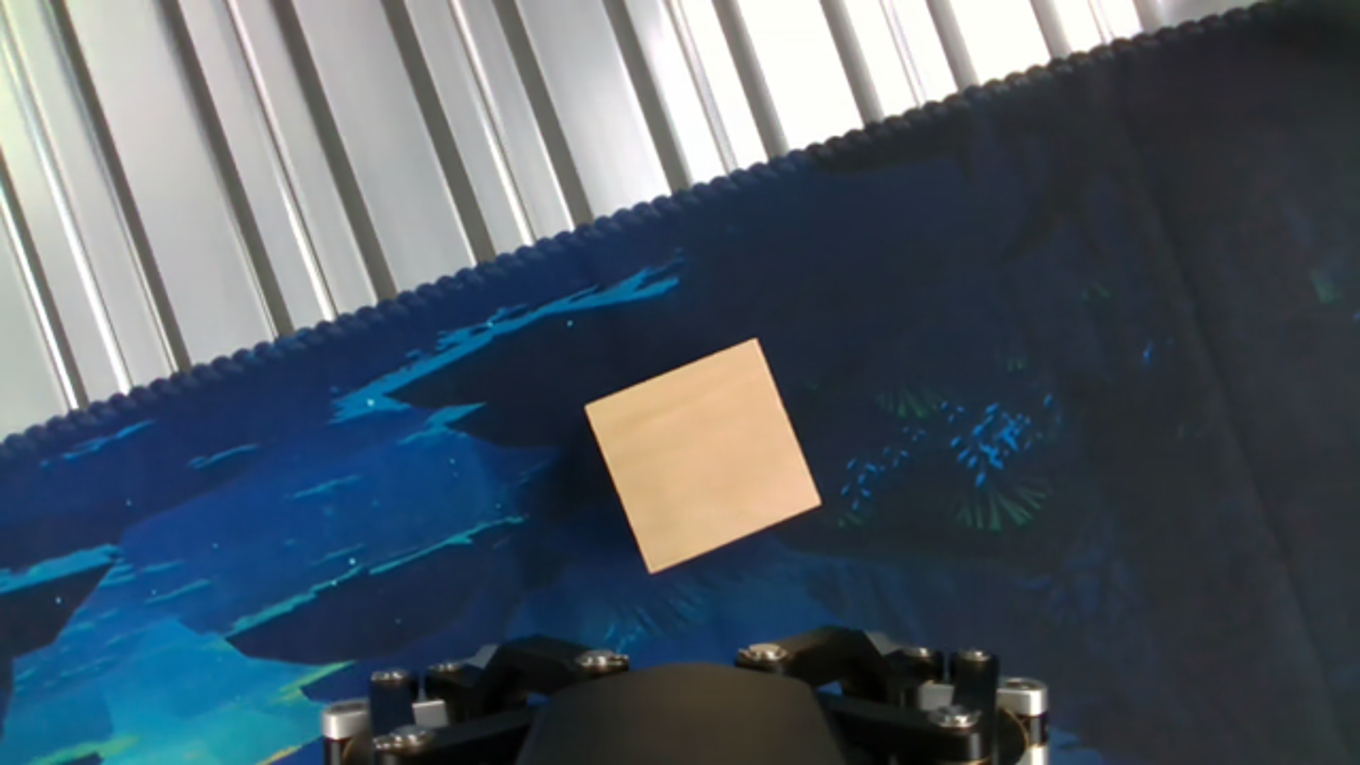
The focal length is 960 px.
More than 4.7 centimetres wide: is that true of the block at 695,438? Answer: yes
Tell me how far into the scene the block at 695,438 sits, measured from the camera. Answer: approx. 31.2 centimetres
